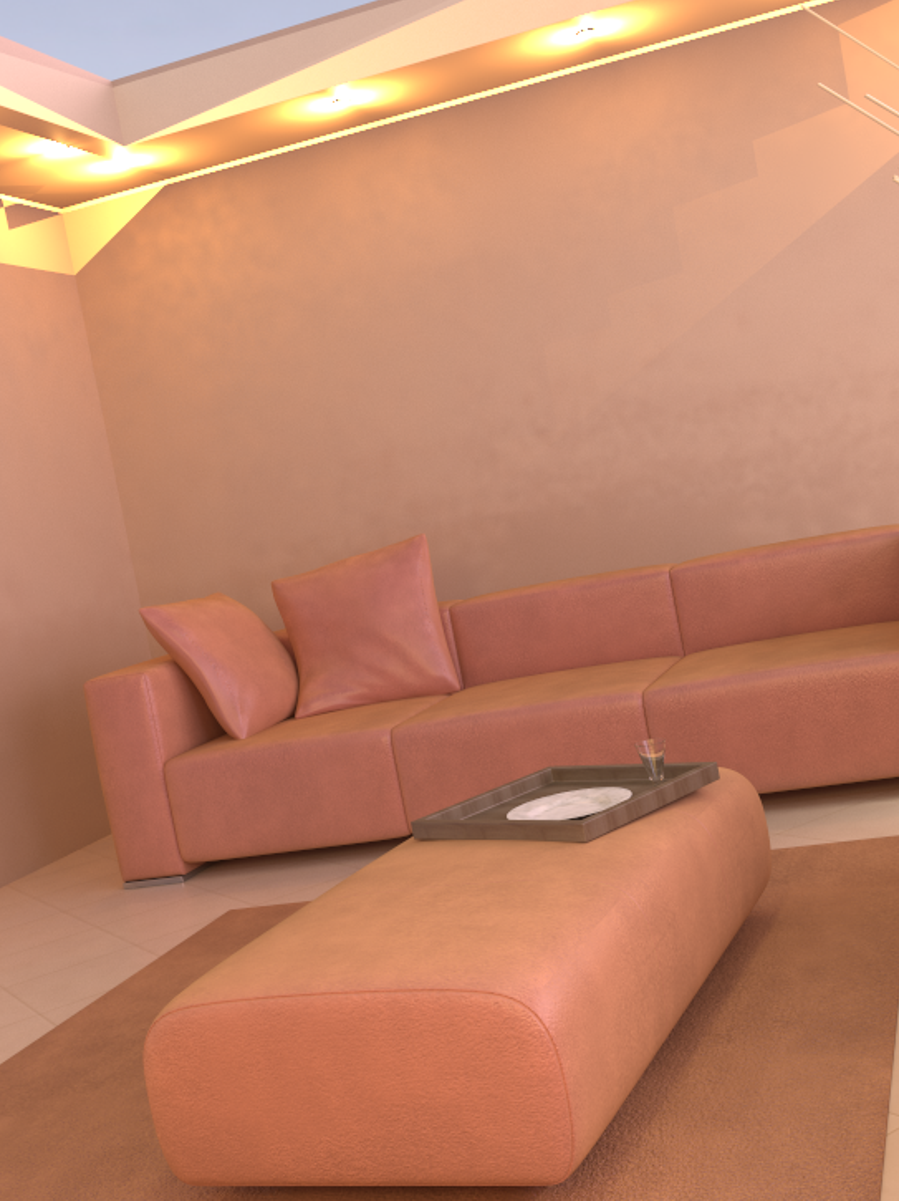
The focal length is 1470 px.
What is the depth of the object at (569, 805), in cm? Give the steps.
Endpoints: (506, 816), (632, 794)
Real span ≈ 24.0 cm
Span in pixels = sqrt((632 - 506)^2 + (816 - 794)^2) = 128 px
Depth = focal length * real span / span in pixels = 1470 * 24.0 / 128 = 275.6 cm
